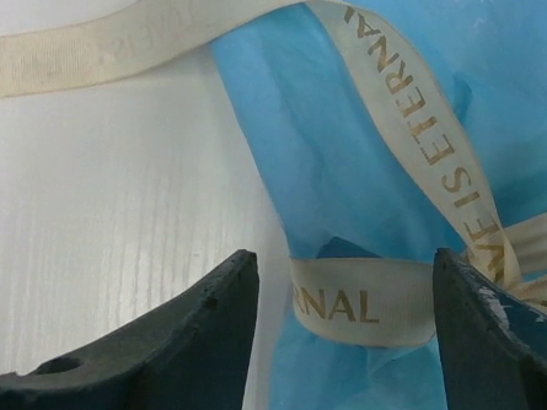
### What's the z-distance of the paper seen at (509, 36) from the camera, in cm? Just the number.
15.8

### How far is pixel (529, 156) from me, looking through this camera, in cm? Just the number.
15.2

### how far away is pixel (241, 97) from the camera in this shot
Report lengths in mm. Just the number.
173

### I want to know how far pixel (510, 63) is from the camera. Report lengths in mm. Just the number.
158

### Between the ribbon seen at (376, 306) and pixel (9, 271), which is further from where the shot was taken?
pixel (9, 271)

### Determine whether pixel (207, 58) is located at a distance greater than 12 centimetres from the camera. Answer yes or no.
Yes.

